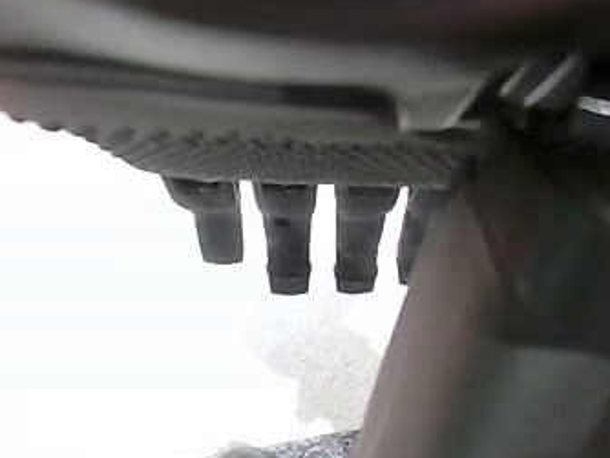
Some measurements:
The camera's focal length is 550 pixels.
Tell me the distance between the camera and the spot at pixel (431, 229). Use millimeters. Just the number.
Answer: 70
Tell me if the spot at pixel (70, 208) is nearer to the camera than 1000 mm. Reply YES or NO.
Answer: YES.
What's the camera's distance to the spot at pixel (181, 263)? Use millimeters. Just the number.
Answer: 523
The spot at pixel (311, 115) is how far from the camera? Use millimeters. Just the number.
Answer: 65
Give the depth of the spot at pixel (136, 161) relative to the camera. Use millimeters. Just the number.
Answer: 87
